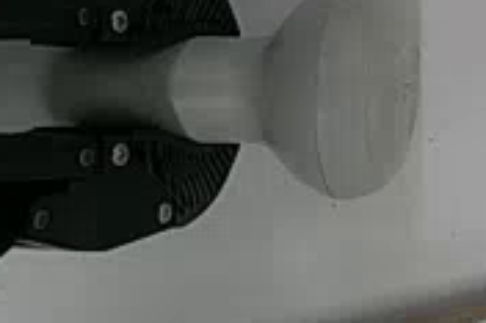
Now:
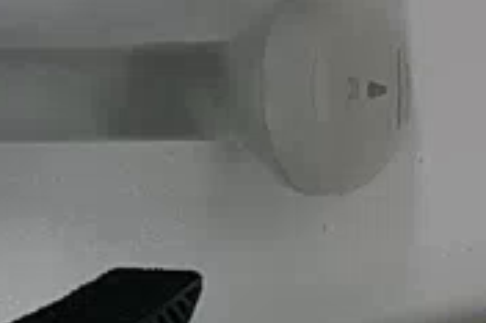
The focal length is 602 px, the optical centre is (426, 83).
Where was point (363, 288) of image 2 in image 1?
[365, 268]
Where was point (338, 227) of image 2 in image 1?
[345, 207]
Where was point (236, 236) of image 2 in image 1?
[242, 213]
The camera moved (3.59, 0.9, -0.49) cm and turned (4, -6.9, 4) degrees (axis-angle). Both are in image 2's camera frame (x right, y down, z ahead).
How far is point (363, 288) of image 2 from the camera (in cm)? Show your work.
Same point in image 1: (365, 268)
Lens distortion: small
Without the rotation = (365, 268) rotated by (-4, 6.9, -4) degrees = (452, 316)
Shift in x = 452 - 363 = 89 px
Pixels from centre = 452 - 426 = 26 px
Depth = (focal length * move right - pixels from centre * move ahead) / shift = (602 * 3.59 - 26 * (-0.49)) / 89 = (2161.18 - (-12.74)) / 89 = 2173.92 / 89 = 24.4 cm
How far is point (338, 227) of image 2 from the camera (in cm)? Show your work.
Same point in image 1: (345, 207)
Lens distortion: small
Without the rotation = (345, 207) rotated by (-4, 6.9, -4) degrees = (428, 253)
Shift in x = 428 - 338 = 90 px
Pixels from centre = 428 - 426 = 2 px
Depth = (focal length * move right - pixels from centre * move ahead) / shift = (602 * 3.59 - 2 * (-0.49)) / 90 = (2161.18 - (-0.98)) / 90 = 2162.16 / 90 = 24.0 cm
